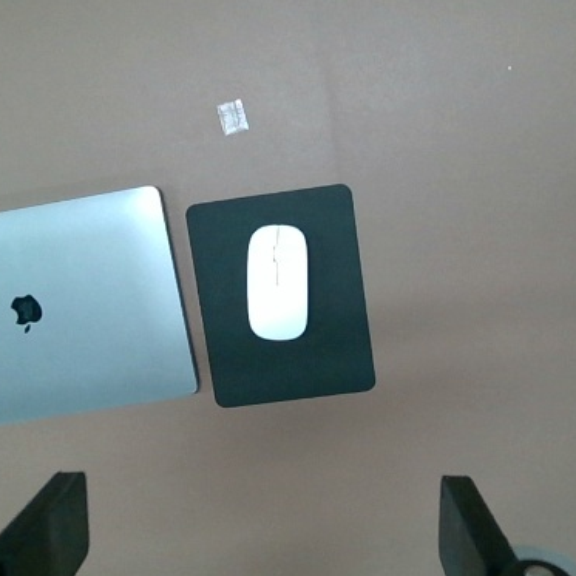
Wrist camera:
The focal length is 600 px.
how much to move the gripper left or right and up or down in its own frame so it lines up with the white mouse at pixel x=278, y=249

left 1.4 cm, up 3.9 cm

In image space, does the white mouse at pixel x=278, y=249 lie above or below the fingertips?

above

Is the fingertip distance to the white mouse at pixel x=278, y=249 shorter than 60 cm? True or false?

true

